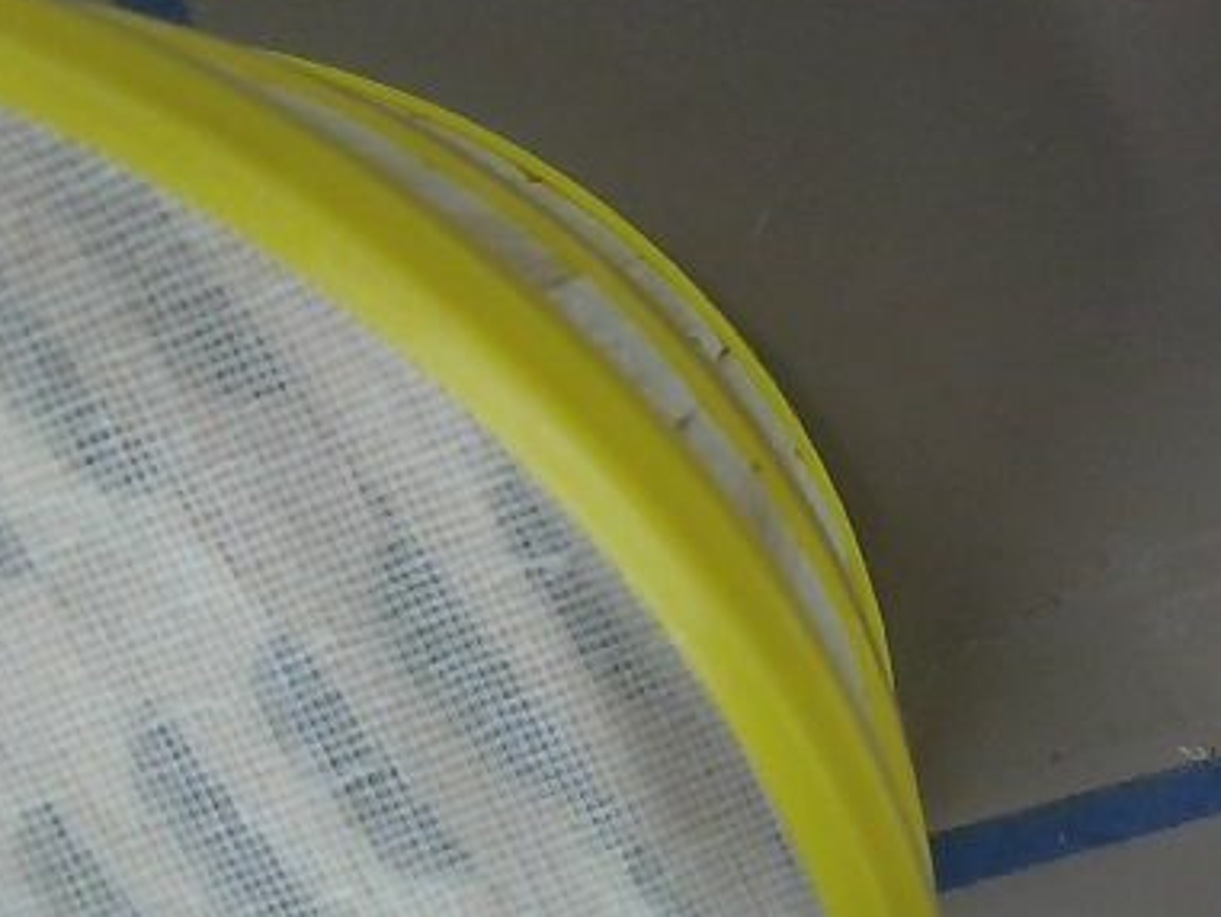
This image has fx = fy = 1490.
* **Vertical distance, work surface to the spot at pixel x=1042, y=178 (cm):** 0.0
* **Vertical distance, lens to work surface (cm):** 23.2
